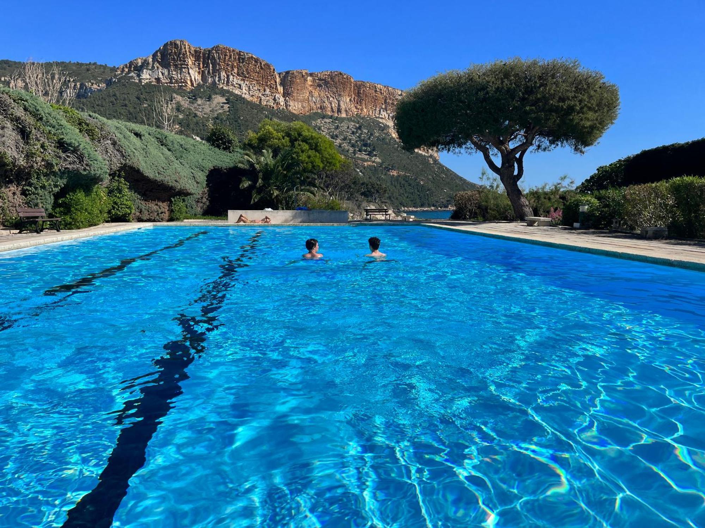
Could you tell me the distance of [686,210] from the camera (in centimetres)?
1285

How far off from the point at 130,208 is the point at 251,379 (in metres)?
19.9

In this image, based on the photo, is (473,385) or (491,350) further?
(491,350)

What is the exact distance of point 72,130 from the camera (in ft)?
51.2

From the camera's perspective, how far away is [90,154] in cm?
1602

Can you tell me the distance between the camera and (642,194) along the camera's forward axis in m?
14.2

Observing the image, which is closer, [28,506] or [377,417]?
[28,506]

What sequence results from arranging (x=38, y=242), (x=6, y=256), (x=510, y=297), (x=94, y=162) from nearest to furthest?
(x=510, y=297) → (x=6, y=256) → (x=38, y=242) → (x=94, y=162)

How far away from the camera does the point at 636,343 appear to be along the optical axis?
4812mm

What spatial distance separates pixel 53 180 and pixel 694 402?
1791 cm

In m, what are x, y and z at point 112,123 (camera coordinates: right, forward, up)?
(-10.60, 19.83, 6.21)

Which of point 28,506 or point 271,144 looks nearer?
point 28,506

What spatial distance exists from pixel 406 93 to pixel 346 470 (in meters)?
26.1

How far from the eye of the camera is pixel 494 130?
22.8 m

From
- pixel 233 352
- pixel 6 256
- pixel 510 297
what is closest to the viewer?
pixel 233 352

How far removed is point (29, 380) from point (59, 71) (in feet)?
238

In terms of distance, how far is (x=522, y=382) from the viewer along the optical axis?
374 centimetres

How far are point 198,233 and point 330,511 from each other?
17434 mm

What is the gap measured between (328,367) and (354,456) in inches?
59.6

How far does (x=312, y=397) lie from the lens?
137 inches

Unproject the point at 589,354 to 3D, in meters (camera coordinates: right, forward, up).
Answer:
(2.33, 4.43, -0.89)

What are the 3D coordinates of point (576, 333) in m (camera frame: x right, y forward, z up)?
(2.57, 5.16, -0.80)

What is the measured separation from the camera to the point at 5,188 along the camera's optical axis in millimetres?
14555
